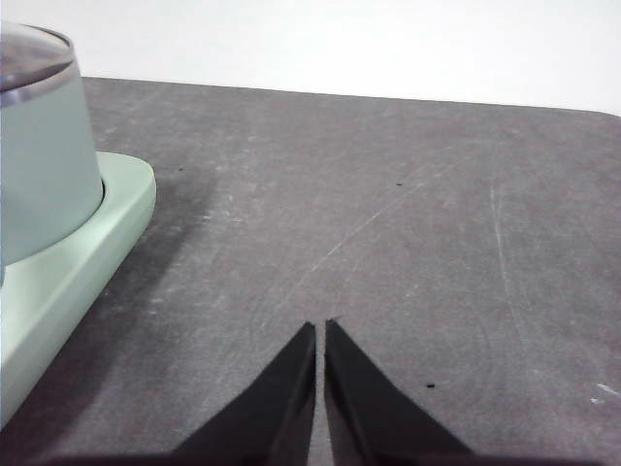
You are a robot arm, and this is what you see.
Please tell me the depth of the surface at (x=223, y=360) as seen from the camera. (Unit: centimeters) Reply in plain English. Answer: 25.6 cm.
How far would I have to move to get from the surface at (x=540, y=424) to the surface at (x=92, y=391) in a straight line (centimeters)? Reply in plain English. Answer: Approximately 23.8 cm.
Depth ordering question: the surface at (x=566, y=324) in front of the surface at (x=540, y=424) relative to the camera? Yes or no? Answer: No.
Range to the surface at (x=488, y=203) (centimeters)? Reply in plain English. Answer: The depth is 42.5 cm.
distance camera the surface at (x=92, y=391)
(Unit: centimeters) Reply in plain English. Answer: Approximately 23.4 cm.
Depth estimate for the surface at (x=548, y=366), please. (Unit: centimeters) Reply in plain English. Answer: Maybe 26.5 cm.
Is the surface at (x=61, y=157) out past 50 cm from the camera? Yes or no? Answer: No.
